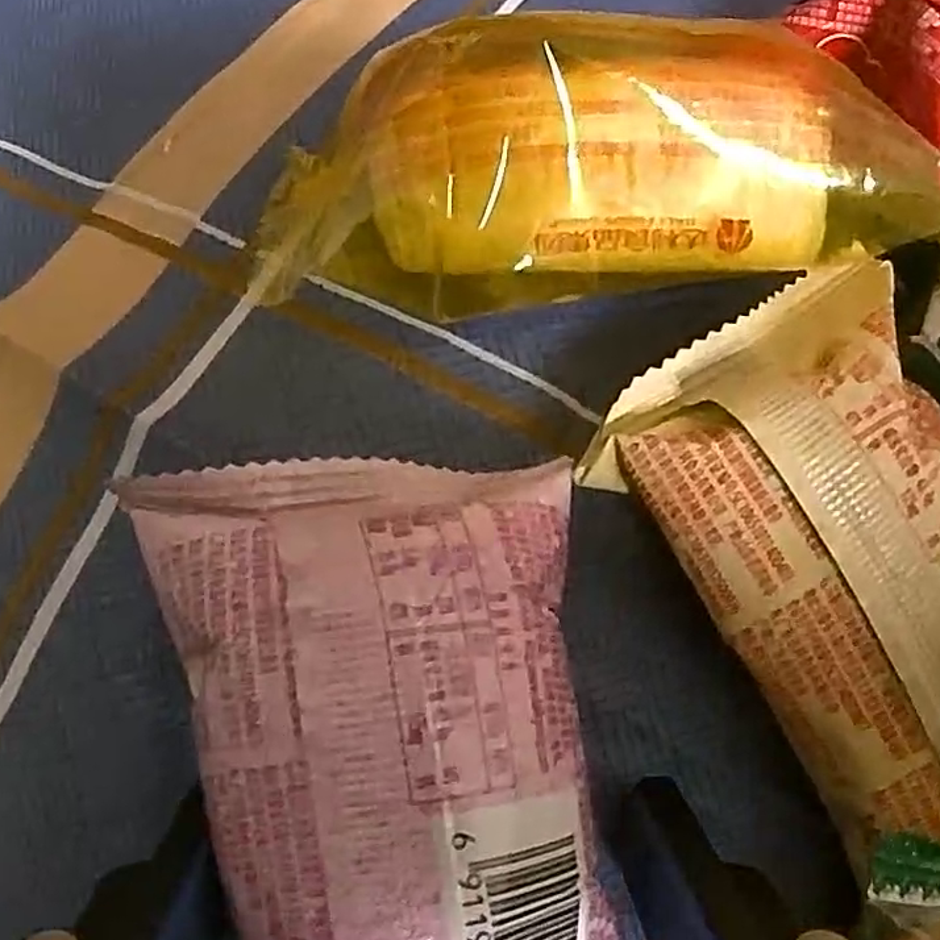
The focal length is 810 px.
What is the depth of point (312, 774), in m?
0.088
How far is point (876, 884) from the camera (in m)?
0.095
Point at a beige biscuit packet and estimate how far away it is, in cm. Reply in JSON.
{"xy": [851, 547], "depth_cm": 9.4}
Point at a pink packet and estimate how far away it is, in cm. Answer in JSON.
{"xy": [361, 618], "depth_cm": 9.1}
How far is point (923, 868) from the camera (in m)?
0.094
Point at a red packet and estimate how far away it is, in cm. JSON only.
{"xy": [931, 42], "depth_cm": 10.1}
